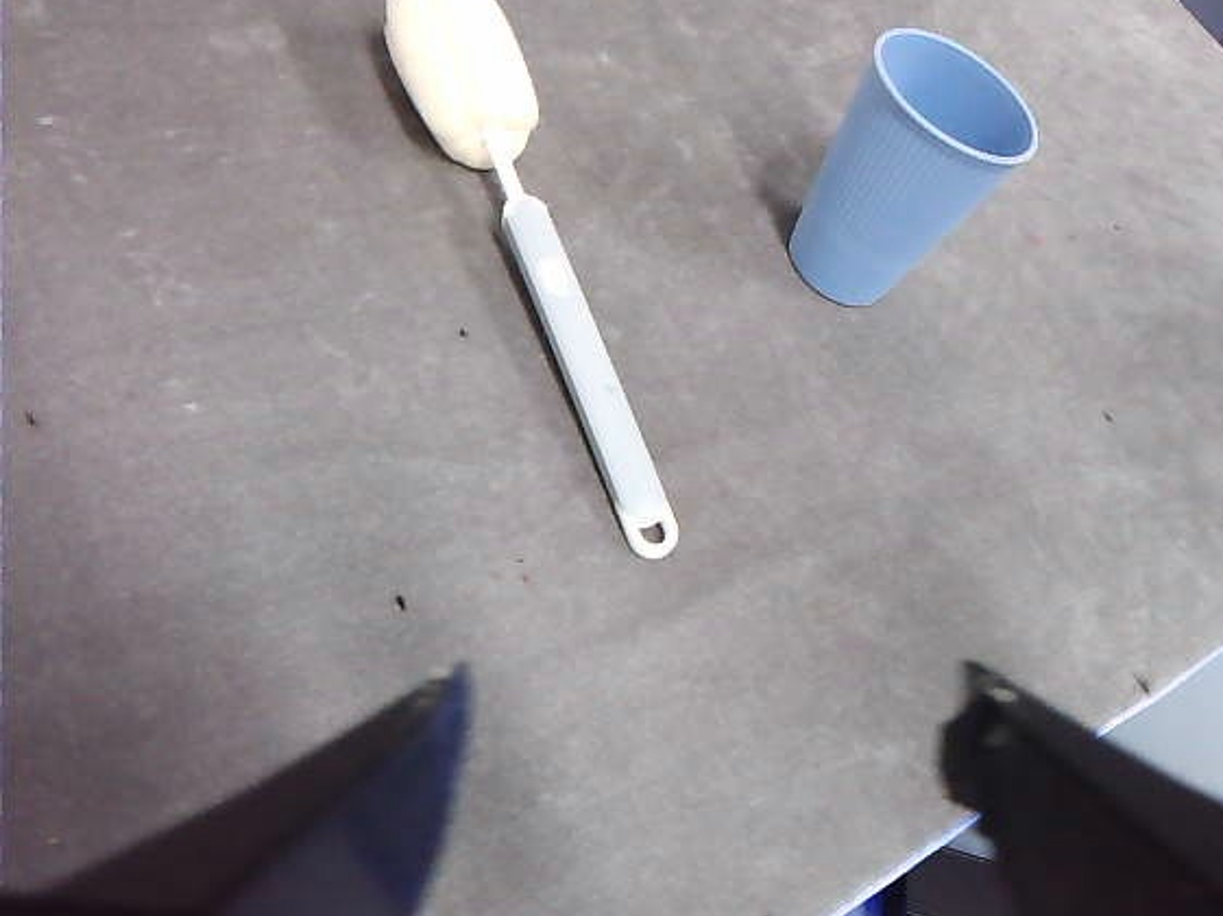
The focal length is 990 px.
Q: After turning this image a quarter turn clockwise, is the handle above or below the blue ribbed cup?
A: Above.
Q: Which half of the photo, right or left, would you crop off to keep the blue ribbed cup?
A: Left.
